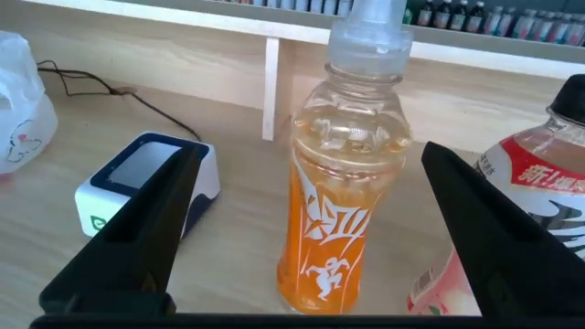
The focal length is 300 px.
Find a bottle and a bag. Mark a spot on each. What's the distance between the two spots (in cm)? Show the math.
Bottle: pixel (350, 133), depth: about 14.2 cm
Bag: pixel (27, 112), depth: about 38.9 cm
Gap in the image plane: about 37.5 cm
Depth gap = 38.9 - 14.2 = 24.7 cm
Total distance = sqrt(gap in the image plane^2 + depth gap^2) = sqrt(37.5^2 + 24.7^2) = 44.9 cm
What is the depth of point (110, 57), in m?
0.602
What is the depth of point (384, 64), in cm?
12.8
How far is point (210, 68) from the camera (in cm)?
53.9
